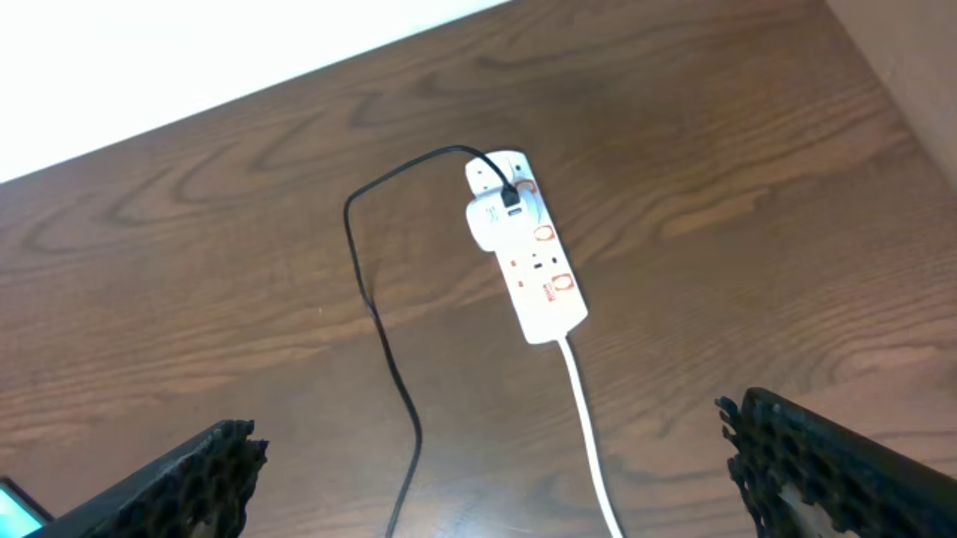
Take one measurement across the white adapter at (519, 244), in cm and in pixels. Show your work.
True size ≈ 19.3 cm
Endpoints: (488, 166), (558, 339)
Size in pixels = sqrt((558 - 488)^2 + (339 - 166)^2) = 187 px
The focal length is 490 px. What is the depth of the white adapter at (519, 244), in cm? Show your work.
Depth = focal length * true size / size in pixels = 490 * 19.3 / 187 = 50.6 cm
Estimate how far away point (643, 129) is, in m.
0.530
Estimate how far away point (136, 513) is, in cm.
6.4
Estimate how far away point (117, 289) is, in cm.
56.8
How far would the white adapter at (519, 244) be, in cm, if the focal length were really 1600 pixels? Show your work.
Depth = focal length * true size / size in pixels = 1600 * 19.3 / 187 = 165.1 cm
